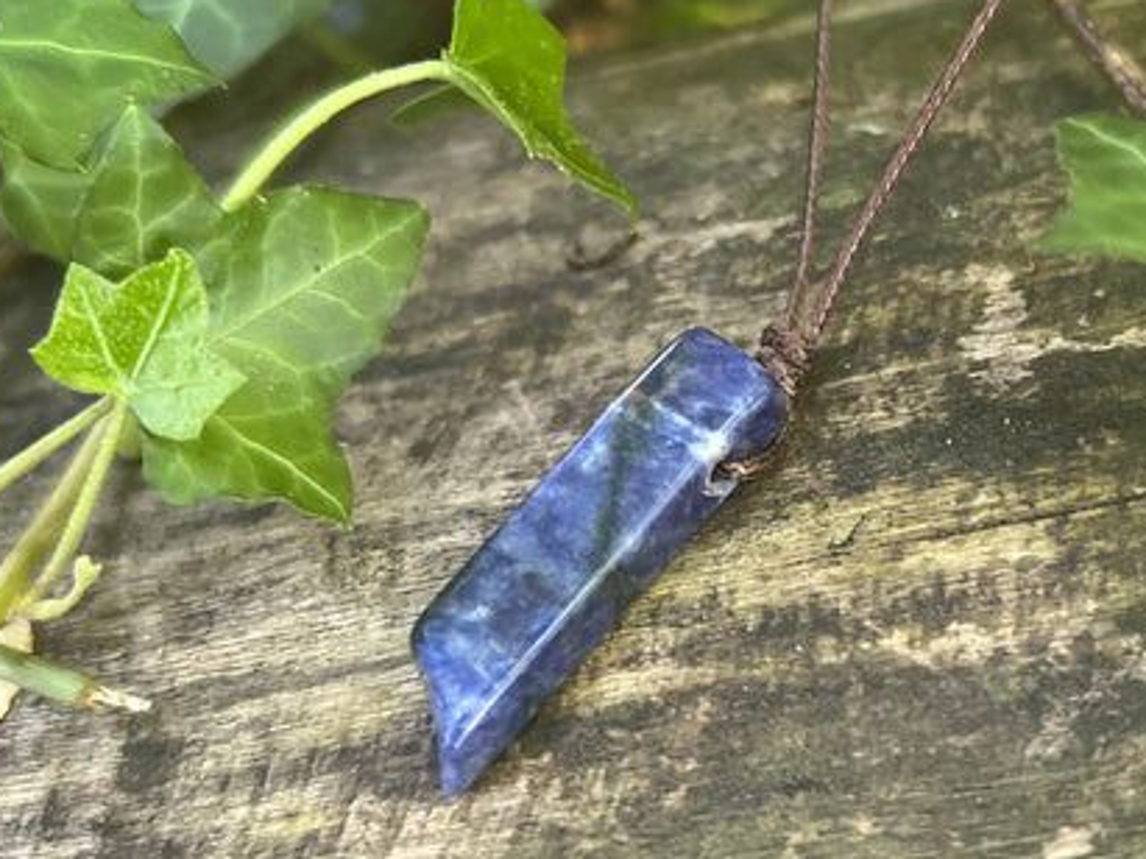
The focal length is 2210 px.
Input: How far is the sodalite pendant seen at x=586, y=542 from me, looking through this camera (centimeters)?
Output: I'd estimate 18.1 cm.
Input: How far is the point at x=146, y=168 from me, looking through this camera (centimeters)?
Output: I'd estimate 19.0 cm.
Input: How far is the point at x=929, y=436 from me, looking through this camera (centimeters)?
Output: I'd estimate 18.6 cm.
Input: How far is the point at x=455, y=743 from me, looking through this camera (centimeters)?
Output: I'd estimate 17.3 cm.
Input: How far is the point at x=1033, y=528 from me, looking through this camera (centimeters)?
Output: I'd estimate 17.9 cm.
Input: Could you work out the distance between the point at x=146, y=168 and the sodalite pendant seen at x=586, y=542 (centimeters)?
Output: They're about 5.0 cm apart.
